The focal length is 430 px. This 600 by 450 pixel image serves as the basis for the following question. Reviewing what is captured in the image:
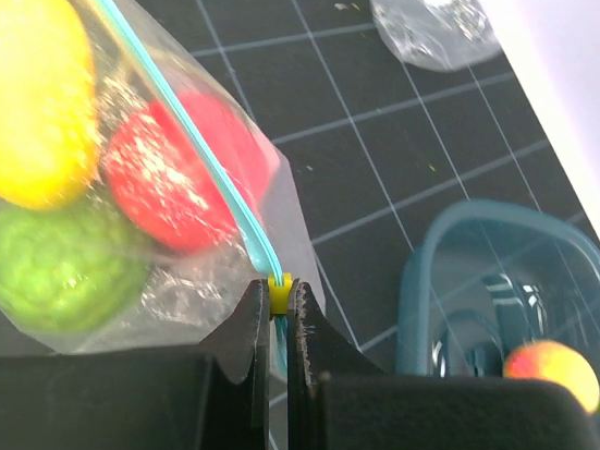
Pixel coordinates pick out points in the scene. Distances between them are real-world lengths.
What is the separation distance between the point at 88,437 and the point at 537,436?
0.107 feet

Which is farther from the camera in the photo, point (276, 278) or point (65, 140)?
point (65, 140)

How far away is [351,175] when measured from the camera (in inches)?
17.39

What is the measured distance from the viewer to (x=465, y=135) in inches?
20.79

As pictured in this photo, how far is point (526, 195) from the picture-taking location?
54.7 cm

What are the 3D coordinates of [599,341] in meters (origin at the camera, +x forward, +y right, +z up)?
(0.433, 0.304, -0.118)

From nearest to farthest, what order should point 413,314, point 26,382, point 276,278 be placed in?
1. point 26,382
2. point 276,278
3. point 413,314

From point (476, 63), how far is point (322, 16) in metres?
0.227

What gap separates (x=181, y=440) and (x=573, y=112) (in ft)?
2.230

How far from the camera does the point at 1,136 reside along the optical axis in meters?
0.149

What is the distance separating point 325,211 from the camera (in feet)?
1.372

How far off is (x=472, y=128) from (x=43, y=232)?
1.632 feet

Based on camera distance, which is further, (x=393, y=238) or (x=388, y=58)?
(x=388, y=58)

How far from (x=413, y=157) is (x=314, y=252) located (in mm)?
173

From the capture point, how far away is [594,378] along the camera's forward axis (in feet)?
1.320

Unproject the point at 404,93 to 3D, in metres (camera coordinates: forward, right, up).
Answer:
(0.503, 0.122, 0.153)

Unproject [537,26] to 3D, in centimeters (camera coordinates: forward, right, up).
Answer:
(57.9, 31.6, 26.4)

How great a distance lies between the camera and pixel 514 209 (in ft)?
1.336

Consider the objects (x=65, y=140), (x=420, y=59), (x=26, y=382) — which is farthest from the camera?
(x=420, y=59)

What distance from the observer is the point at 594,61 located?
0.540 meters

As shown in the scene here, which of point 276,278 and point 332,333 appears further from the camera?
point 276,278

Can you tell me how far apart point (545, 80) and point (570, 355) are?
380 mm

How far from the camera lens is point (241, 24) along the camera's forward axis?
43.4cm
